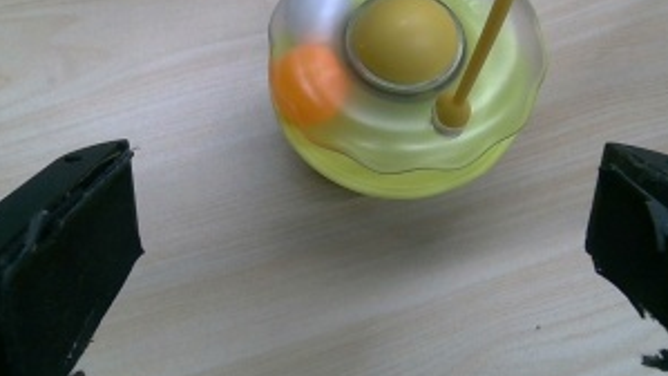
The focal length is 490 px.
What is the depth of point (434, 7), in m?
0.149
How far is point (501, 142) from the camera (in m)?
0.145
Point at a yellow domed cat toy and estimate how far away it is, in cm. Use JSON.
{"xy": [407, 68], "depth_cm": 14.4}
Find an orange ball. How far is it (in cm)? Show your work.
Location: (309, 81)
Endpoints: (292, 51), (326, 119)
Size in pixels = sqrt((326 - 292)**2 + (119 - 51)**2) = 76 px
Real size ~ 2.4 cm
Depth = focal length * real size / size in pixels = 490 * 2.4 / 76 = 15.5 cm
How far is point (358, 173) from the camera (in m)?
0.148
